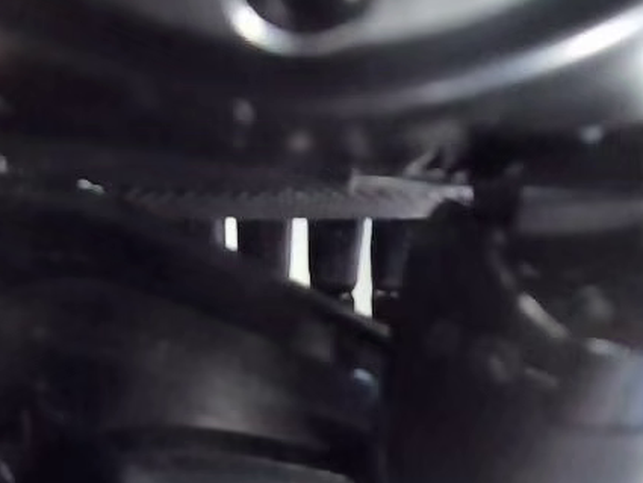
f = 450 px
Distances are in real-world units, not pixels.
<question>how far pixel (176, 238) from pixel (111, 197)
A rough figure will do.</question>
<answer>0.01 m</answer>
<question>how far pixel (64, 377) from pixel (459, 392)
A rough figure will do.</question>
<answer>0.06 m</answer>
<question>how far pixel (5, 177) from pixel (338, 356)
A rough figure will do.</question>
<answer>0.06 m</answer>
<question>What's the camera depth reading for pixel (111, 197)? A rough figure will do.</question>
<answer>0.07 m</answer>
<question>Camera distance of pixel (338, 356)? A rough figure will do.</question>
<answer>0.07 m</answer>
